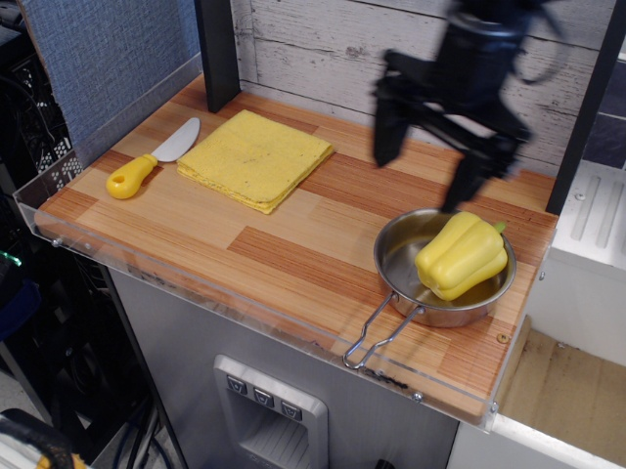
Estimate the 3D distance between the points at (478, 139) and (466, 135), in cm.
0.8
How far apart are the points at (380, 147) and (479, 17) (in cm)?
10.4
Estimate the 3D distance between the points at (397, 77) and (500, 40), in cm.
7.8
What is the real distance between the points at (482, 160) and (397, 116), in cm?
6.4
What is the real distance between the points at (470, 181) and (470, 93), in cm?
4.9
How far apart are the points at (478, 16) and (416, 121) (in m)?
0.077
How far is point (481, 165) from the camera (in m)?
0.327
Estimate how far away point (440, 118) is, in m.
0.349
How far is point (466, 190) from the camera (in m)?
0.342
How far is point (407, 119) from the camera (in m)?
0.376
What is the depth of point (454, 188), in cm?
34.7
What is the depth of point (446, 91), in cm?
32.6
